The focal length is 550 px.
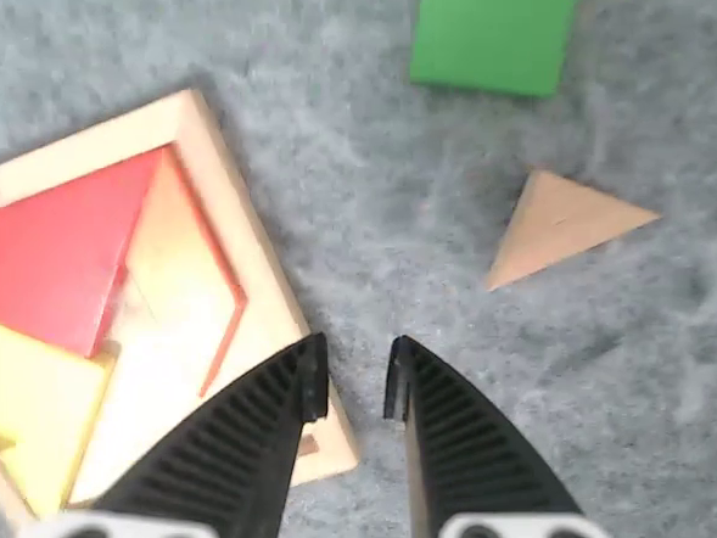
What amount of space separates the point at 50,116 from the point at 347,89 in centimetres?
8.3

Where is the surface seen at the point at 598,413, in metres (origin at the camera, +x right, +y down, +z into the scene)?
(0.075, 0.045, 0.176)

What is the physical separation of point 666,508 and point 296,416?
0.148 m

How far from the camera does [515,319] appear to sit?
16.7cm

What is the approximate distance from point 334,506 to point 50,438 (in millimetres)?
97

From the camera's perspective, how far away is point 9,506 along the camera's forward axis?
18.9 centimetres

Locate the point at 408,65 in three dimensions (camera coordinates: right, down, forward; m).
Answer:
(0.013, -0.053, 0.144)

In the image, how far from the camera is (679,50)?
0.140 metres

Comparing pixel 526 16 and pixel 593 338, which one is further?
pixel 593 338

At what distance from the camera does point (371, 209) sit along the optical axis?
6.21 inches

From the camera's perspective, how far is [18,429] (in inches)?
7.04

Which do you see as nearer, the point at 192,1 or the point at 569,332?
the point at 192,1

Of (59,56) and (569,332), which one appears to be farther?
(569,332)

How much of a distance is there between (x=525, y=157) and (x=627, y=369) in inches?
2.89

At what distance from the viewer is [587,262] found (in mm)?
160

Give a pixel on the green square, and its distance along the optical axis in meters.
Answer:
(494, 28), 0.132 meters

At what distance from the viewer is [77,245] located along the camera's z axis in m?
0.156

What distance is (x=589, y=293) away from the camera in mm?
163
